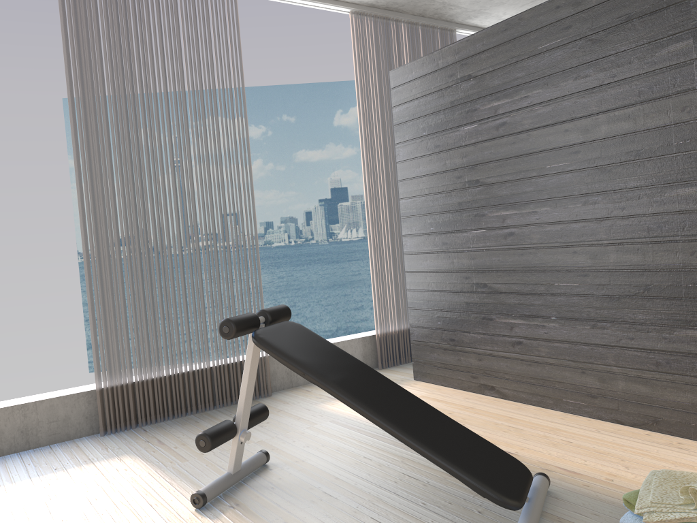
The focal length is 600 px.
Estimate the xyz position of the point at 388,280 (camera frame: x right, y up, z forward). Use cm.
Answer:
(31, -15, 469)

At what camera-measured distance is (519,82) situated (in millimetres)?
3270

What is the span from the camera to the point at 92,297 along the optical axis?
3500mm

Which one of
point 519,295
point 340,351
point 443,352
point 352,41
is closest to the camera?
point 340,351

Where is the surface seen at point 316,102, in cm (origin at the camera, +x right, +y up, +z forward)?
(-177, 872, 3311)

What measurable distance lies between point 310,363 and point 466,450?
25.4 inches

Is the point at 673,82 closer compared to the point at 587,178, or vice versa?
the point at 673,82

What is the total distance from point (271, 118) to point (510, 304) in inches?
1219

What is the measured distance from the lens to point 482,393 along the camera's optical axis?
3693 millimetres

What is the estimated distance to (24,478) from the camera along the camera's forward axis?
2893 mm

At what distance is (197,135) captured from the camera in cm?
384

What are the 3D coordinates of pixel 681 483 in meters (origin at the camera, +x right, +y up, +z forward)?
(1.04, -0.70, 1.89)

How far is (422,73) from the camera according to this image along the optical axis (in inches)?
153

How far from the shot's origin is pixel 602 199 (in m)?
2.93

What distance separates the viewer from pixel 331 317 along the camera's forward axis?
3347 centimetres

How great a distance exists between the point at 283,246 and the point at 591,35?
30.6 meters

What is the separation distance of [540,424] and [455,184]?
4.91 feet

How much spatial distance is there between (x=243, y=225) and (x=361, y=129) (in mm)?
1238

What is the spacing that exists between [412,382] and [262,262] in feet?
96.4

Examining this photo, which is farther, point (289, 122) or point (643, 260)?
point (289, 122)

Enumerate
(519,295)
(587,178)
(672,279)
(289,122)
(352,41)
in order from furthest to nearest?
(289,122), (352,41), (519,295), (587,178), (672,279)

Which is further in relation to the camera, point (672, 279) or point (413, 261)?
point (413, 261)

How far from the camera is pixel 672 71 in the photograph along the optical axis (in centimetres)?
261
